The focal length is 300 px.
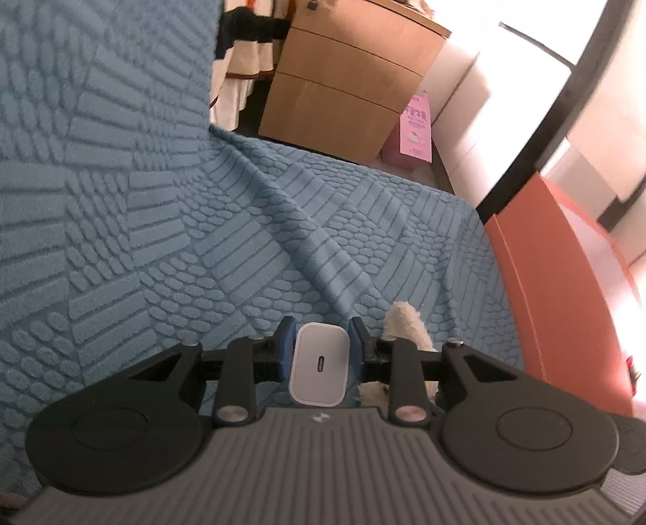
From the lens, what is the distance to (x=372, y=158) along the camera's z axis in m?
1.01

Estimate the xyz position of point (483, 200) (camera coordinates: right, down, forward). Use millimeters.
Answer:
(237, -77, 394)

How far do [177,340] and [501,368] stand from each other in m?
0.18

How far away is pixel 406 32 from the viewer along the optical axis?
2.074 feet

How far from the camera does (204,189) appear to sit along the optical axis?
256 millimetres

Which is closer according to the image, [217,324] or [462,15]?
[217,324]

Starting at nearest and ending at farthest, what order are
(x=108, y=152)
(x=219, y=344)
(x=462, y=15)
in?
(x=108, y=152) < (x=219, y=344) < (x=462, y=15)

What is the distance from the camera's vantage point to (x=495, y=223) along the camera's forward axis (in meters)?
0.36

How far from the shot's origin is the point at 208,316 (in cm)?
19.3

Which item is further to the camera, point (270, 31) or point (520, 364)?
point (270, 31)

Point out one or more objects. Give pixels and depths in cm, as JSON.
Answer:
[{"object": "wooden drawer cabinet", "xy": [351, 89], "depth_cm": 79.7}, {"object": "blue textured blanket", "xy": [181, 242], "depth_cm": 21.3}, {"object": "orange panel", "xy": [565, 291], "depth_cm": 22.8}, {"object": "white USB charger block", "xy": [320, 365], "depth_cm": 13.2}, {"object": "pink carton", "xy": [413, 129], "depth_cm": 110.4}]

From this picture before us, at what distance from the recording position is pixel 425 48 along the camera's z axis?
2.180 feet

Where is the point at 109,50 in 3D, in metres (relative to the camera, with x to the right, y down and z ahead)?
(-0.107, -0.102, 0.095)

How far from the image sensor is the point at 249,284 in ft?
0.72

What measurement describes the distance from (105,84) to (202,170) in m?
0.16

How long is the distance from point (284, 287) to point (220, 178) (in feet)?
0.42

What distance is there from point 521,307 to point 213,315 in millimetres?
313

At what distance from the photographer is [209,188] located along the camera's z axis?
261 millimetres
